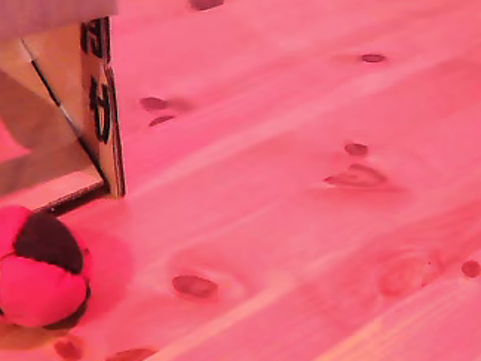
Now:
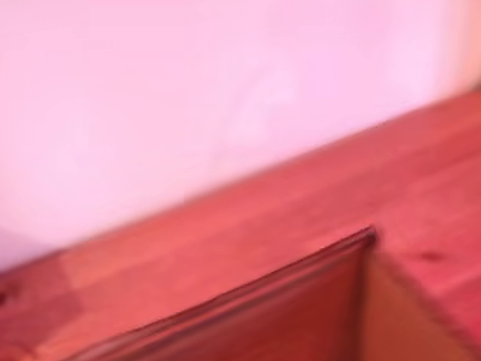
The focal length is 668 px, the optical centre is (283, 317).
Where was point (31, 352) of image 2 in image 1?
out of view
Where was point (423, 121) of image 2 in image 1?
out of view
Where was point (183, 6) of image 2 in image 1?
out of view
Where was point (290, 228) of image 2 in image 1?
out of view
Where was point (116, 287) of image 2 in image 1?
out of view
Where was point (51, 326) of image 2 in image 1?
out of view
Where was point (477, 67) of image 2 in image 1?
out of view
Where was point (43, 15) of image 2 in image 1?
out of view
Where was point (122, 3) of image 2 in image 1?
out of view
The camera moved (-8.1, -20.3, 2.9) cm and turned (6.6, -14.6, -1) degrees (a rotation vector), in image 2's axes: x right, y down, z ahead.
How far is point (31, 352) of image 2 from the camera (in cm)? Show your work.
In image 1: out of view, so can't triangulate
Depth ≈ 52.6 cm
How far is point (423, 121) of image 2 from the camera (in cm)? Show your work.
In image 1: out of view, so can't triangulate
Depth ≈ 71.9 cm
